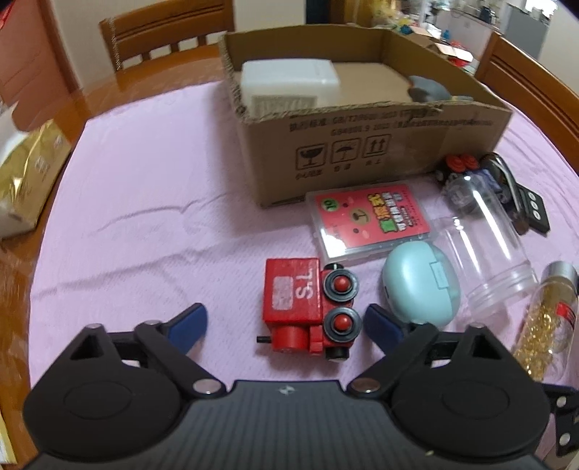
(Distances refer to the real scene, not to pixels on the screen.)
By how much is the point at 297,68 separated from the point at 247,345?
22.3 cm

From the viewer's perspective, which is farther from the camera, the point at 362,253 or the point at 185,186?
the point at 185,186

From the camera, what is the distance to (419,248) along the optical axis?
0.155m

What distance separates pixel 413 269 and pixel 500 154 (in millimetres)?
248

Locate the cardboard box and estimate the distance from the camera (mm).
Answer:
[362, 145], 165 mm

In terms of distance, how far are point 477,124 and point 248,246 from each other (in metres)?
0.213

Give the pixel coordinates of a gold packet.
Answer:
[25, 170]

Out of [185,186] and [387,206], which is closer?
[387,206]

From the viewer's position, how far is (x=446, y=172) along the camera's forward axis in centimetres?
19.3

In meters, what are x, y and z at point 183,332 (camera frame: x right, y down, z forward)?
(-0.048, 0.041, 0.114)

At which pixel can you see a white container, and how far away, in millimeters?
(290, 87), 191 millimeters

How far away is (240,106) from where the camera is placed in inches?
5.46

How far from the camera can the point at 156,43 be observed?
0.536m

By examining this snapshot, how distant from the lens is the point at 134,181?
21.5 centimetres

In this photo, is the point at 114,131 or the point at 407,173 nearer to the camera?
the point at 407,173

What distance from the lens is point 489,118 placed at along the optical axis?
0.165 metres

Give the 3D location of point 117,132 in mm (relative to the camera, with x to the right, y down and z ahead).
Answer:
(-208, -137, 265)

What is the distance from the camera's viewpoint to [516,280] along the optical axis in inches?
4.46

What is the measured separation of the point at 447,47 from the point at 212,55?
124.68 inches

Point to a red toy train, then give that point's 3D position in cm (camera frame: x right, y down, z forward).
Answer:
[308, 311], at (1.1, 3.3, 12.8)

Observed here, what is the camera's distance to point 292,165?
0.165 metres
